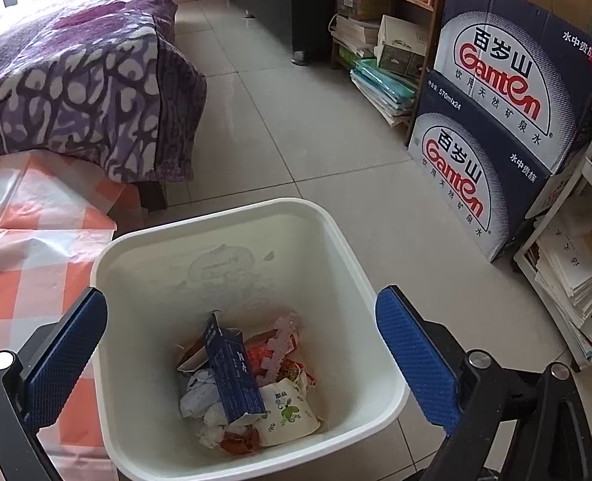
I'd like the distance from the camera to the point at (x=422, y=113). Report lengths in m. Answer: In this image, the depth of the point at (x=422, y=113) is roughly 0.70m.
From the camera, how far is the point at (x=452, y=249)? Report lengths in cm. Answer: The distance from the camera to the point at (x=452, y=249) is 64cm.
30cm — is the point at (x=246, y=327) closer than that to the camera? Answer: No.
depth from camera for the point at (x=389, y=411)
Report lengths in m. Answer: Measured from the camera, the point at (x=389, y=411) is 0.21m away.
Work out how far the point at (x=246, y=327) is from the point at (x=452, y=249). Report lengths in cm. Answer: The segment joining the point at (x=246, y=327) and the point at (x=452, y=249) has a length of 44cm.
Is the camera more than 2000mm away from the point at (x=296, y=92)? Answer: No.
